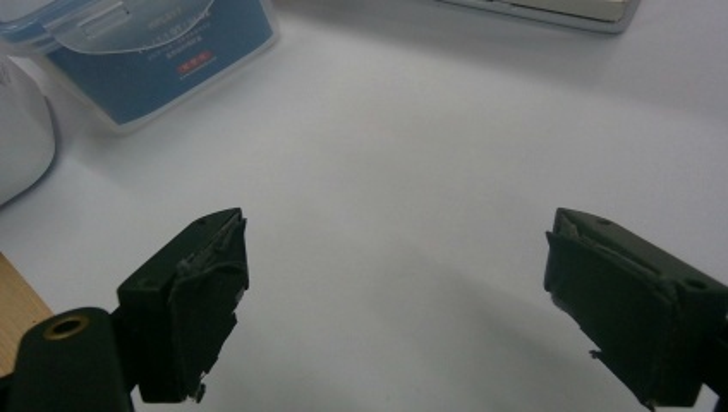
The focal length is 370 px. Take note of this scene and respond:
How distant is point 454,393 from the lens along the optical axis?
4.63 inches

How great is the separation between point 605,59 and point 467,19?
7.2cm

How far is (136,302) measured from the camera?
6.3 centimetres

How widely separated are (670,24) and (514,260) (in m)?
0.145

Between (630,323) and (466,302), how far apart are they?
0.213ft

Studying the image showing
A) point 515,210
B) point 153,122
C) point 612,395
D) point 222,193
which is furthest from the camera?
point 153,122

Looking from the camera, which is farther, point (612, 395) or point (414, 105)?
point (414, 105)

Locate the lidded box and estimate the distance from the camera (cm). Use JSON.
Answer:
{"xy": [163, 52], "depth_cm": 18.5}

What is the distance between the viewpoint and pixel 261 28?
0.211 meters

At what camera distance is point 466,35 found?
0.652 feet

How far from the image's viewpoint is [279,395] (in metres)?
0.126

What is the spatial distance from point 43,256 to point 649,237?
0.835 feet

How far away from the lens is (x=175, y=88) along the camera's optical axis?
202mm

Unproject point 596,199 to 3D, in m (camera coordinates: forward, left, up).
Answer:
(0.141, -0.089, 0.002)

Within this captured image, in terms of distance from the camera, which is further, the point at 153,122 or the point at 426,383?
the point at 153,122

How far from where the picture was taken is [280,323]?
0.139 metres

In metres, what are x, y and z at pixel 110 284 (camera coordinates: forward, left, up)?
(0.160, 0.109, -0.034)

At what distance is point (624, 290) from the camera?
0.069 m
